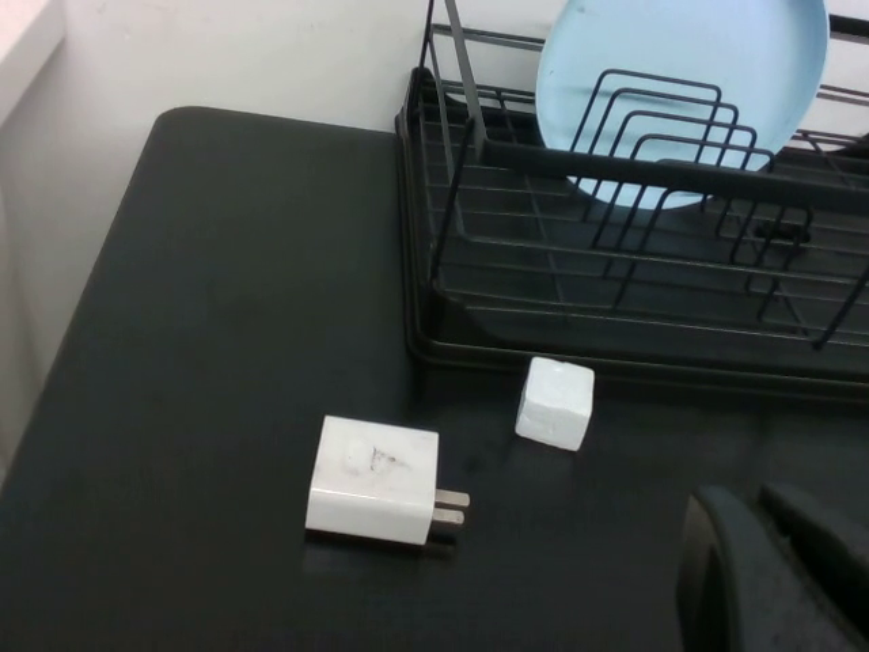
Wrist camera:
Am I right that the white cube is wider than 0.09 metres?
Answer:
no
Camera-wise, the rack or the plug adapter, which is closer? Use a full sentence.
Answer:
The nearer to the camera, of the rack and the plug adapter, is the plug adapter.
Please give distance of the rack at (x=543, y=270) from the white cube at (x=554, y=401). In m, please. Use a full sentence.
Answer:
The 3D distance between the rack and the white cube comes to 0.125 metres.
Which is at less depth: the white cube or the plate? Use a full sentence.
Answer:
Of the white cube and the plate, the one in front from the camera's view is the white cube.
